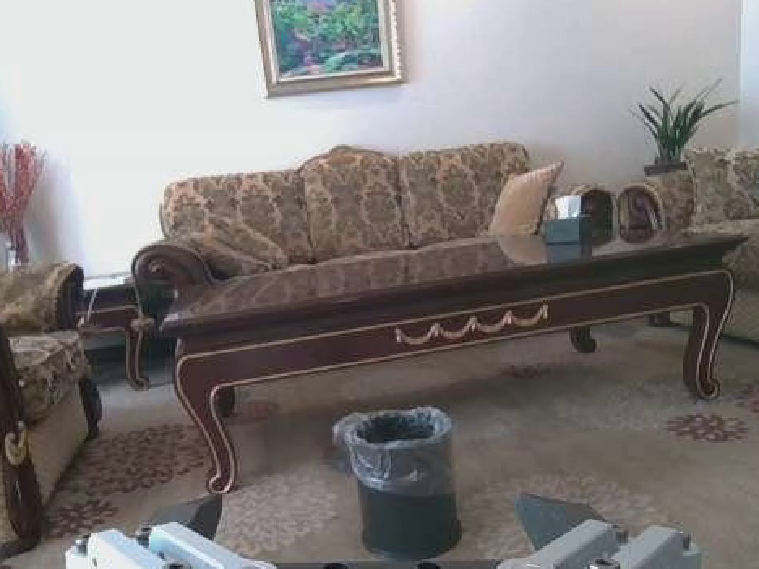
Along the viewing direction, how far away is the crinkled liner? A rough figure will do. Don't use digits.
one hundred thirty centimetres
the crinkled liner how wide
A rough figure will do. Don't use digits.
twenty-one centimetres
